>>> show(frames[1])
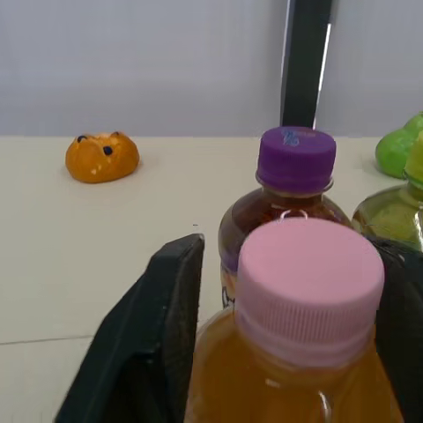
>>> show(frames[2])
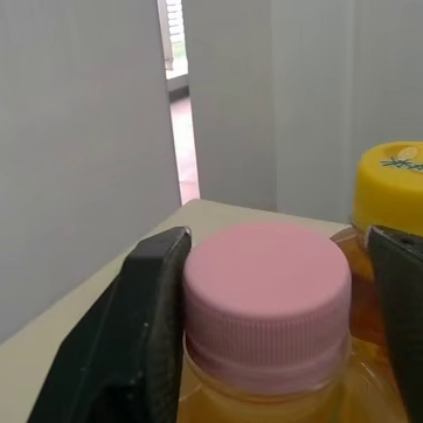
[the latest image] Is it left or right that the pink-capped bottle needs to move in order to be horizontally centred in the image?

Left

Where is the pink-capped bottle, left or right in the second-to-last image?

Right

